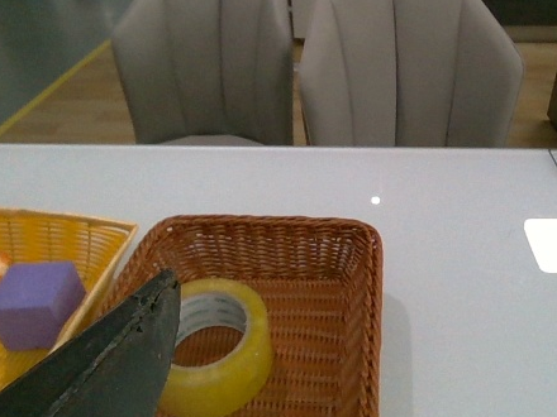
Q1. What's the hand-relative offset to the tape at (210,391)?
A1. 115mm to the left, 273mm down, 179mm forward

